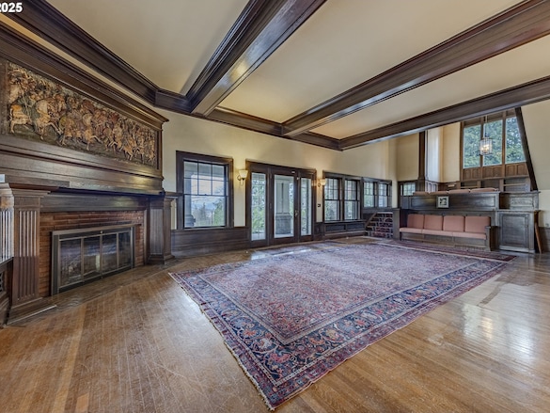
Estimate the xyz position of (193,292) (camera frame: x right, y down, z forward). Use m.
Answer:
(-1.08, 1.13, 3.20)

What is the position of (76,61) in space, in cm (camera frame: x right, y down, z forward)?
(-269, -197, 332)

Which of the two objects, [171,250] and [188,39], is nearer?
[188,39]

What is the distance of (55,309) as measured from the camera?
8.83ft

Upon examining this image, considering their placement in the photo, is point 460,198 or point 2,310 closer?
point 2,310

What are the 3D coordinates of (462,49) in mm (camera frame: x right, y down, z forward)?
(2588, -2166, 3246)

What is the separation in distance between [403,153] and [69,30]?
11372 millimetres

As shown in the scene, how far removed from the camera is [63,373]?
66.4 inches

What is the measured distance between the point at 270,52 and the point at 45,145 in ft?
9.92

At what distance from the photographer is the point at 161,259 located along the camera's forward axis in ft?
15.2

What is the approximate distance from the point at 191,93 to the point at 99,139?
2011 mm

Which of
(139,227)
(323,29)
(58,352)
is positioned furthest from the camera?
(139,227)

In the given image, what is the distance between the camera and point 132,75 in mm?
4157

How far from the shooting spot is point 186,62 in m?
3.89

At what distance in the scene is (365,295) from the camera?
3024 mm

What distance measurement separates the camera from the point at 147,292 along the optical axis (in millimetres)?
3234

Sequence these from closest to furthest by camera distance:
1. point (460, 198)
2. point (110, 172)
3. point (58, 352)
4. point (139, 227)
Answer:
point (58, 352) < point (110, 172) < point (139, 227) < point (460, 198)

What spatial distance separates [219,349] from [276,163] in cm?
545

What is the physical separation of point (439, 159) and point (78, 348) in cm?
1406

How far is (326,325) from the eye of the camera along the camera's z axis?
230 centimetres

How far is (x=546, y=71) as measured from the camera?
389 centimetres

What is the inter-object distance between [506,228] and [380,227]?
357cm

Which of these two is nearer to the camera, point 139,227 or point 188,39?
point 188,39
